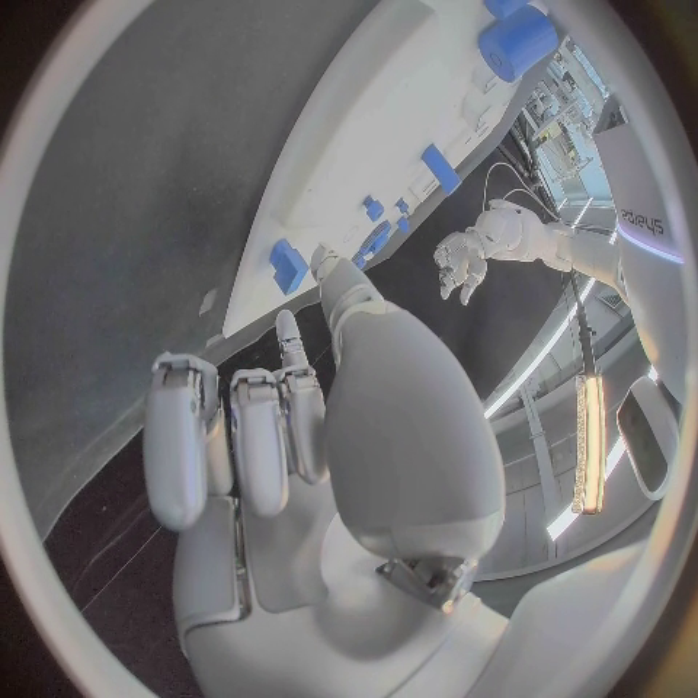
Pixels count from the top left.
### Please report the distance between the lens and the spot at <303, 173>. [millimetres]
76 millimetres

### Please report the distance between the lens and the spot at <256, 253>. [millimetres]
112 millimetres

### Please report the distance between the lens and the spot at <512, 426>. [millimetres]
1927 millimetres

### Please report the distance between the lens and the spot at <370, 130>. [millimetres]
71 millimetres

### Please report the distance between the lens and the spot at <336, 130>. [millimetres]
62 millimetres

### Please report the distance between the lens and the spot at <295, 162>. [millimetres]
73 millimetres

